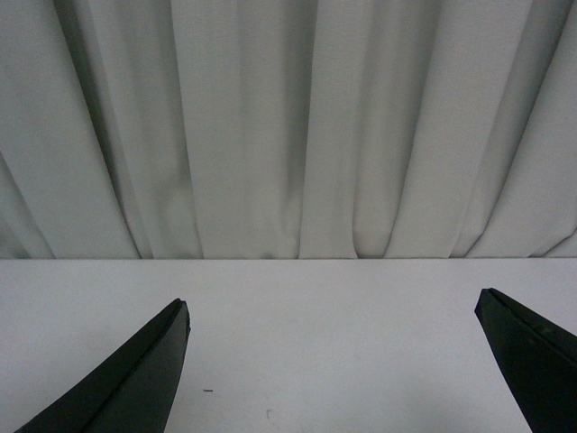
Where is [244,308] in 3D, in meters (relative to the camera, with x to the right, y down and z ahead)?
(-0.054, 0.107, 0.442)

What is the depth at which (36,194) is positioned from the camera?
0.462 m

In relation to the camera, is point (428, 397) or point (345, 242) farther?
point (345, 242)

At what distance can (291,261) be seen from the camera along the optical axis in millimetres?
519

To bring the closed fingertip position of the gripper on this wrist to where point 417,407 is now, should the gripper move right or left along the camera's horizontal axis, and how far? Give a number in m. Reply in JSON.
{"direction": "right", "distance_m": 0.111}

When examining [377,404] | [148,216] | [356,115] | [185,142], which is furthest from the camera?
[148,216]

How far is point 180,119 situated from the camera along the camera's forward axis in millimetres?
414

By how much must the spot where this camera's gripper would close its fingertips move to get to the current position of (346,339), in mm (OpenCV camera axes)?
(56, 109, 297)

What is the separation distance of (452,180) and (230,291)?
30.6 centimetres

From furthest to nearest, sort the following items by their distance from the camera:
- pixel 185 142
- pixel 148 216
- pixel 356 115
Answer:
pixel 148 216 → pixel 185 142 → pixel 356 115

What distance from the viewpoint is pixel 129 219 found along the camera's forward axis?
500 mm

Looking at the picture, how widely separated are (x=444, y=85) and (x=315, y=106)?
133 millimetres

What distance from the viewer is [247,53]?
359 mm

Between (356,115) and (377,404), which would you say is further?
(356,115)

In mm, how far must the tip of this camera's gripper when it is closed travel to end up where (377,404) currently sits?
285

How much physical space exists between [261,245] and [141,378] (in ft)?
1.420

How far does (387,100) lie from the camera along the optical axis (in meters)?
0.396

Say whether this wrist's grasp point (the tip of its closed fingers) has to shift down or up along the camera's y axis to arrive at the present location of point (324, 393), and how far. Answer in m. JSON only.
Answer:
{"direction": "down", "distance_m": 0.143}

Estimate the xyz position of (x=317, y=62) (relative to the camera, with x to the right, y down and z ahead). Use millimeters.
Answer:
(29, -156, 353)

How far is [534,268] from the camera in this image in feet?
1.609

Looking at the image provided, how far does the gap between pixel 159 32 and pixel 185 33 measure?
36mm

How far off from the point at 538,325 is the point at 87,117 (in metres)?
0.459

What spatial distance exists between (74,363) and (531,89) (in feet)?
1.873

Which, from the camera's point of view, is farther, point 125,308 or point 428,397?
point 125,308

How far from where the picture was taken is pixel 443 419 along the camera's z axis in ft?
1.043

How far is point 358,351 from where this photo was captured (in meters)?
0.384

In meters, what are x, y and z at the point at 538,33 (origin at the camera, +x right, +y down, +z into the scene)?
(0.249, -0.187, 0.355)
